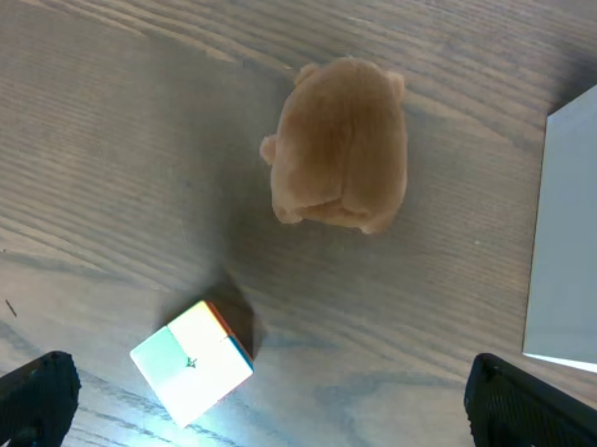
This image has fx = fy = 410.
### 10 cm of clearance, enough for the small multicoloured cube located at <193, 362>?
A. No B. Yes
B

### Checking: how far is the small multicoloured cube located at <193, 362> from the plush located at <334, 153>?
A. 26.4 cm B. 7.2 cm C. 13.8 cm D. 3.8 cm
C

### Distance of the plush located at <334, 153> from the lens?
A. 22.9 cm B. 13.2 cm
A

